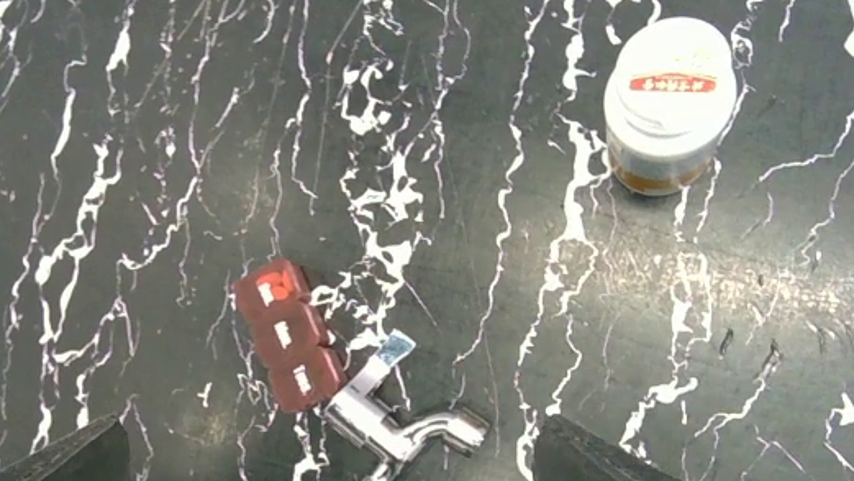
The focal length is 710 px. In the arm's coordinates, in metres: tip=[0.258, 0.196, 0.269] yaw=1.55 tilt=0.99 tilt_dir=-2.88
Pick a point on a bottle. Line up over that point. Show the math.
Bottle: pixel (672, 84)
Spot straight below the gripper: (514, 398)
Gap right in the image ≈ 0.078 m
Gap up in the image ≈ 0.119 m
Image right, in the arm's axes = (cos(yaw), sin(yaw)) = (cos(1.55), sin(1.55)) = (0.021, 1.000)
Image up, in the arm's axes = (-sin(yaw), cos(yaw)) = (-1.000, 0.021)
Move = gap right × image right + gap up × image up = 0.078 × (0.021, 1.000) + 0.119 × (-1.000, 0.021) = (-0.117, 0.080) m
New position = tip + move = (0.258, 0.196) + (-0.117, 0.080) = (0.141, 0.276) m
Distance to move = √((-0.117)² + 0.080²) = 0.142 m
Lined up before the move (within 0.02 m)? 0.142 ≥ 0.02, so no
